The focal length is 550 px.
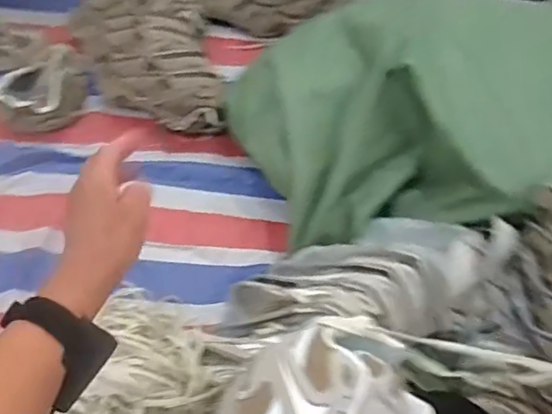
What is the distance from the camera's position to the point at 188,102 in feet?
3.398

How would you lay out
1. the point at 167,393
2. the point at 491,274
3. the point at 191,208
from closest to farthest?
the point at 167,393
the point at 491,274
the point at 191,208

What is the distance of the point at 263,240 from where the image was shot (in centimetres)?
104.9

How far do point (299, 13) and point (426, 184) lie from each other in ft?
1.672

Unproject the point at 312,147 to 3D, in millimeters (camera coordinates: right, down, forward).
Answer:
(53, -93, 970)

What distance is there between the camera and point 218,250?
3.207 ft

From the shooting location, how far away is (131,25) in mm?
1052

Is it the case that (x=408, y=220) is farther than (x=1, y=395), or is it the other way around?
(x=408, y=220)

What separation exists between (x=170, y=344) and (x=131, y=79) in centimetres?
55.4

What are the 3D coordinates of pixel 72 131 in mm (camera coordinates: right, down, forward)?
(-415, -153, 1099)

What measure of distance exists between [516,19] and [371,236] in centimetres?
39.1

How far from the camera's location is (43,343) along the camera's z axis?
1.056 ft

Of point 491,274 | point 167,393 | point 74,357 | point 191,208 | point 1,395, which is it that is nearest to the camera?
point 1,395

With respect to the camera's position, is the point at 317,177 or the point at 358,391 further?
the point at 317,177

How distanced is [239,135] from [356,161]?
0.694 ft

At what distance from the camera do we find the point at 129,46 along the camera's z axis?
3.476 feet

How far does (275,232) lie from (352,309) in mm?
290

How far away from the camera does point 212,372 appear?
0.748 meters

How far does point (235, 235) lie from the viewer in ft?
3.399

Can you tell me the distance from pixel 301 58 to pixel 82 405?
66.0 centimetres

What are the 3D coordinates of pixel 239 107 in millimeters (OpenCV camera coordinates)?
(-72, -170, 1014)

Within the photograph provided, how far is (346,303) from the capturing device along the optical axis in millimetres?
807
